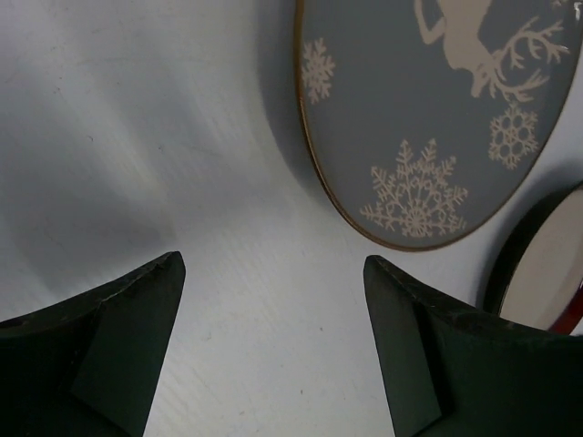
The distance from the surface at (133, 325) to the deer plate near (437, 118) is 19.0 centimetres.
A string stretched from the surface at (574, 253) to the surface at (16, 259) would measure 45.1 centimetres.
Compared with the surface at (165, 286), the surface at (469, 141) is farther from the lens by 9.4 centimetres.
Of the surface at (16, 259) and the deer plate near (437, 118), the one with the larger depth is the deer plate near (437, 118).
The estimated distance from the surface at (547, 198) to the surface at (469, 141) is 13.5 centimetres.
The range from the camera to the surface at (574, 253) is 35.6 centimetres.
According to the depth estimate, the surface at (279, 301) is 20.0 centimetres from the camera.
